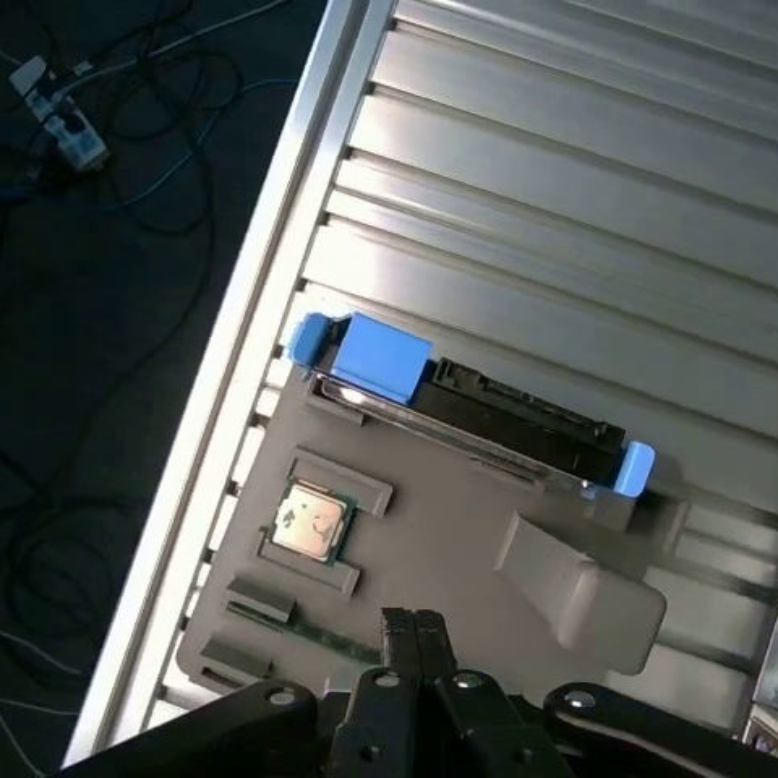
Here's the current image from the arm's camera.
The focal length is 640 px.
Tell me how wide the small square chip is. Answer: From the image, the width of the small square chip is estimated at 1.4 inches.
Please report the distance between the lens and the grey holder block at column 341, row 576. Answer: The distance between the lens and the grey holder block at column 341, row 576 is 13.1 inches.
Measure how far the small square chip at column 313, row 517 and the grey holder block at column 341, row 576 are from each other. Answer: The 3D distance between the small square chip at column 313, row 517 and the grey holder block at column 341, row 576 comes to 1.3 inches.
